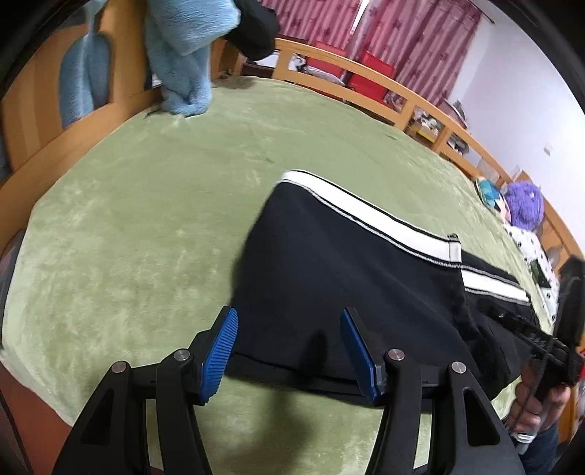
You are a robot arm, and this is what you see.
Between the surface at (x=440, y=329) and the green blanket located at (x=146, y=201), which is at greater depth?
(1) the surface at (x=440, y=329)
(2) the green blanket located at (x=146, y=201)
(2) the green blanket located at (x=146, y=201)

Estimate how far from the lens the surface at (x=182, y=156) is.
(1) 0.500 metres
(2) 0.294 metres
(2) 0.294 metres

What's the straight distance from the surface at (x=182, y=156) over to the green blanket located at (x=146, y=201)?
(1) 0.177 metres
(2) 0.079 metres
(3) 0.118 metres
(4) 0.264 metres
(3) 0.118 metres

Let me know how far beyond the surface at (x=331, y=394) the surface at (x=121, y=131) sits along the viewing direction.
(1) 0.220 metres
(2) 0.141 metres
(2) 0.141 metres

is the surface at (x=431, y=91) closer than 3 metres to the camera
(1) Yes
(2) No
(1) Yes

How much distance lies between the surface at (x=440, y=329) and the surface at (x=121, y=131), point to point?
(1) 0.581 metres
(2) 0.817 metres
(1) 0.581 metres

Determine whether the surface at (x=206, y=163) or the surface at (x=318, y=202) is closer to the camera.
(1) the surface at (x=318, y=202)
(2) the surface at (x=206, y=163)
(1) the surface at (x=318, y=202)

